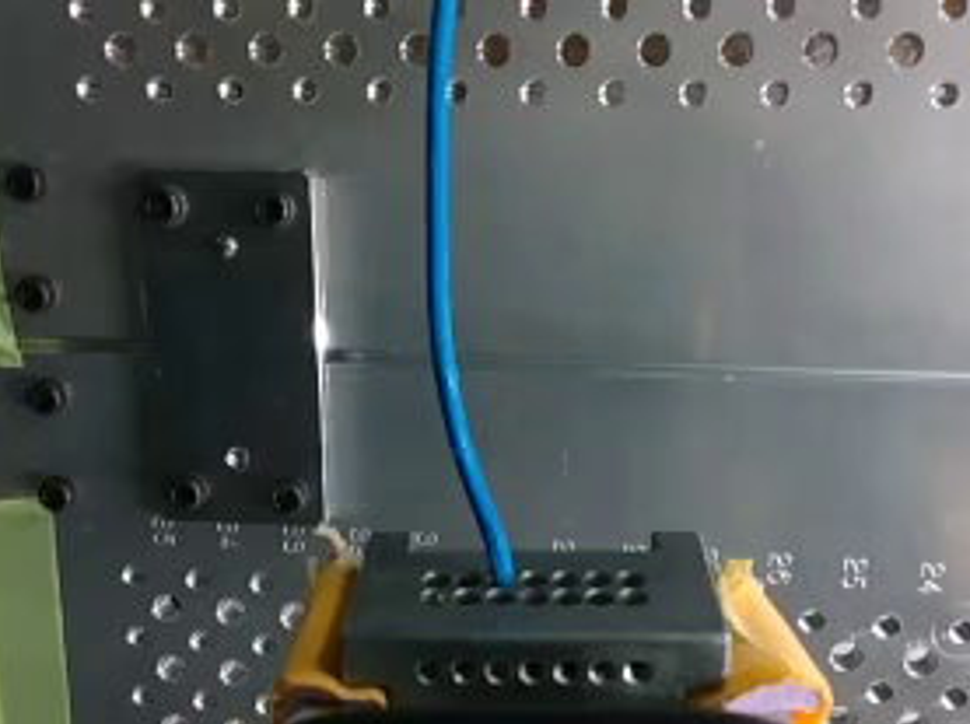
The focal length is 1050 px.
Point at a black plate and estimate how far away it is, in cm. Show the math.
Location: (229, 351)
Edge pixels: (222, 174), (230, 520)
Size in the image = √((230 − 222)² + (520 − 174)²) = 346 px
Physical size ≈ 9.7 cm
Distance from the camera = focal length × physical size / size in the image = 1050 × 9.7 / 346 = 29.4 cm
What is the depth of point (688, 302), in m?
0.278
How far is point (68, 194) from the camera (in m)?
0.292
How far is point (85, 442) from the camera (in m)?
0.311
